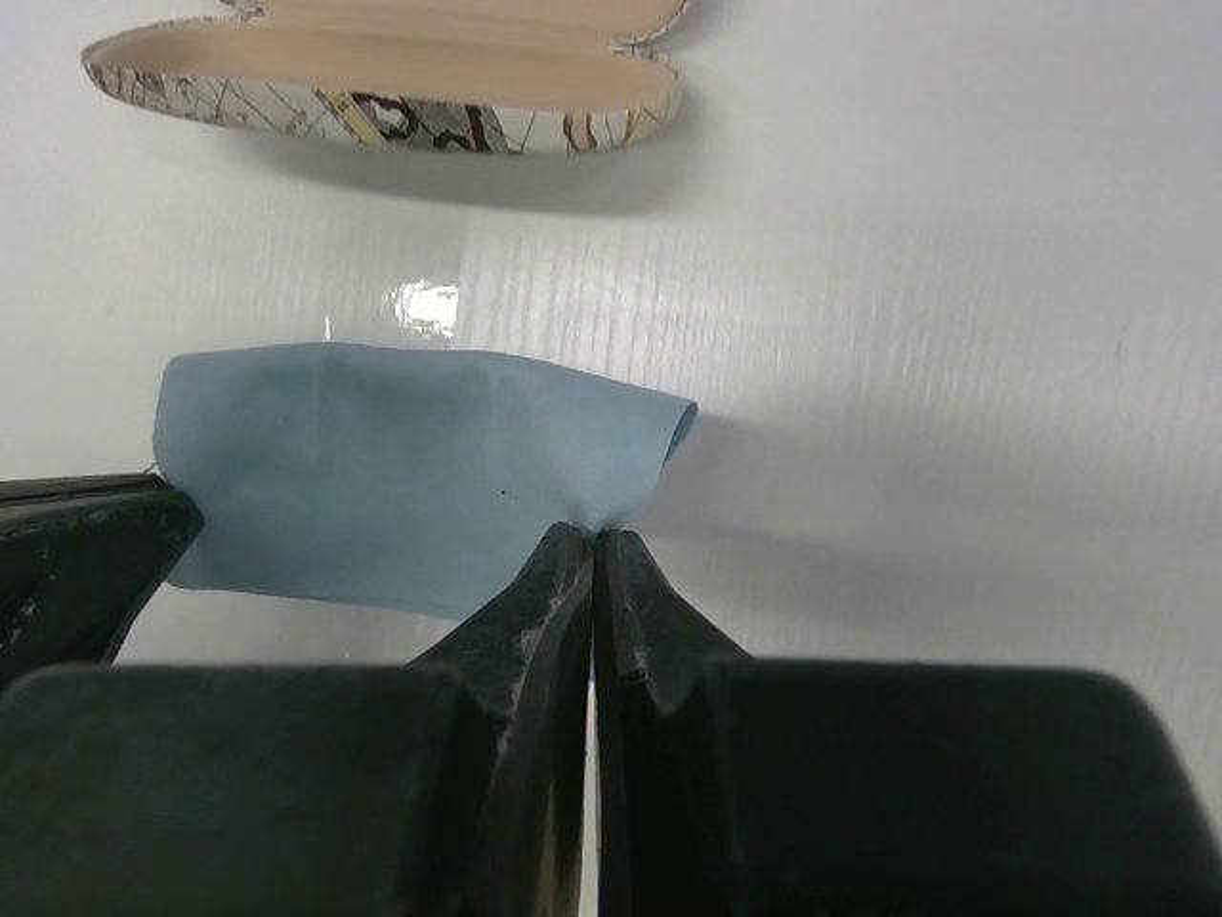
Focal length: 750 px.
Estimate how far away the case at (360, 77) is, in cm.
19.1
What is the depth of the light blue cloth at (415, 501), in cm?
18.3
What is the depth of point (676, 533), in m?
0.220
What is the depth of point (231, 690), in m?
0.033
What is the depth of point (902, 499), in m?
0.207
